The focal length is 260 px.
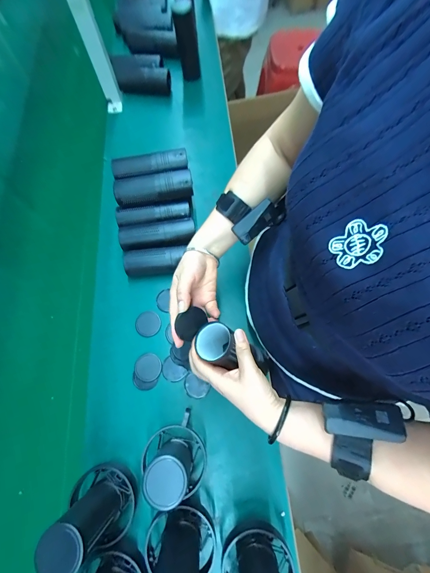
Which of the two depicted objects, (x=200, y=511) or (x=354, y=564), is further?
(x=354, y=564)

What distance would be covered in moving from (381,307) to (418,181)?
81 mm

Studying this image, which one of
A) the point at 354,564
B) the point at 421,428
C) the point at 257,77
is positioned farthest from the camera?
the point at 257,77

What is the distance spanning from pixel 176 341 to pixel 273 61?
1699 mm

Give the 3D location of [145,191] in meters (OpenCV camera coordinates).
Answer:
(-0.147, -0.200, 0.547)

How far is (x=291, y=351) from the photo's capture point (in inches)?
14.20

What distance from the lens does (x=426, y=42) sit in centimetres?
16.0

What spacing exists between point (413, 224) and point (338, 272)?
0.174ft

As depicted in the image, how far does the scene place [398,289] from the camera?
167mm

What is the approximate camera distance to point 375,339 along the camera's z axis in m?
0.180

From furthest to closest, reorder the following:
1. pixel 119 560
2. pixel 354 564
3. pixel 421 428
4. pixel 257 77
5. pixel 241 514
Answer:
pixel 257 77
pixel 354 564
pixel 241 514
pixel 119 560
pixel 421 428

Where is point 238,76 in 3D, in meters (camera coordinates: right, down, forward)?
(0.106, -0.967, 1.202)

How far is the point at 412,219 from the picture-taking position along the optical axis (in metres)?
0.169

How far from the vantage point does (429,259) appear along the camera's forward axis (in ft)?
0.525

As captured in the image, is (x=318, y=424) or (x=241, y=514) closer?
(x=318, y=424)

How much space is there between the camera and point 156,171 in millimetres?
565

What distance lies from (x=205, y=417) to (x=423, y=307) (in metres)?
0.423

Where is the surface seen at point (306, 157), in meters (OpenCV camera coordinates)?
(0.076, -0.107, 0.219)

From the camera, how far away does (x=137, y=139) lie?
2.825ft

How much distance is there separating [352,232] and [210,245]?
0.790 feet

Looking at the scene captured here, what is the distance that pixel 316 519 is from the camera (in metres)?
1.030

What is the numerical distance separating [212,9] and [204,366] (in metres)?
1.320
